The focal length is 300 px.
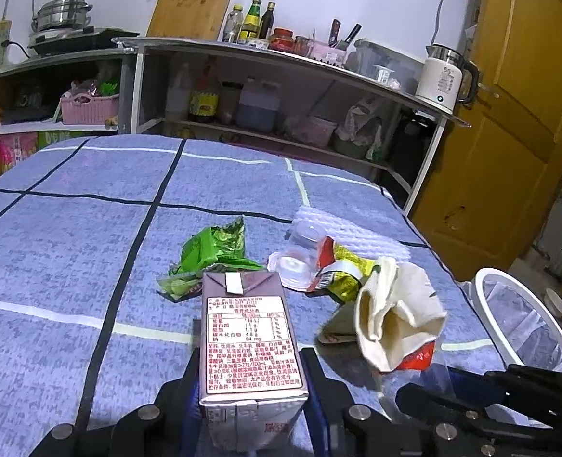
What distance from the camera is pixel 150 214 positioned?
0.840 ft

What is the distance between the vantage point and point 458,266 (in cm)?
132.4

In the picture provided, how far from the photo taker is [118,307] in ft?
0.52

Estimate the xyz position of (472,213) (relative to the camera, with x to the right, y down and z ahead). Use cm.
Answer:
(89.6, -10.7, 118.3)

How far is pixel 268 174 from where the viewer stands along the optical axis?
403 mm

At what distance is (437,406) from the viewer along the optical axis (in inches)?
4.50

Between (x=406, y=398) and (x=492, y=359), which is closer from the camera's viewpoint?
(x=406, y=398)

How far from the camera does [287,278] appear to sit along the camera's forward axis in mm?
224

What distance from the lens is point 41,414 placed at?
85mm

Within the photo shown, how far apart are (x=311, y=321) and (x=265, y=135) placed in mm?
1051

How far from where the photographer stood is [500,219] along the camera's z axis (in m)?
1.20

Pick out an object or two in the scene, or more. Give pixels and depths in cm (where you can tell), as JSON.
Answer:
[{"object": "crumpled green wrapper", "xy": [213, 250], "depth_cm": 17.5}, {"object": "clear lidded tub", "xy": [300, 255]}, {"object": "pink-and-white drink carton", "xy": [252, 355], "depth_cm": 9.7}, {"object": "red-and-yellow snack packet", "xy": [338, 272], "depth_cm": 20.9}]

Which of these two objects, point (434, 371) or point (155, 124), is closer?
point (434, 371)

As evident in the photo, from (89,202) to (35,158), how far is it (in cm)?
20.4

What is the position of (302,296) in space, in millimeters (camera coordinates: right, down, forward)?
(16, 50, 214)

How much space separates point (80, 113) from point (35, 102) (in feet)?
1.05

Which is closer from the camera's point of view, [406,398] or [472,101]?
[406,398]

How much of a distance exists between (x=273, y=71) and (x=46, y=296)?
1.22m
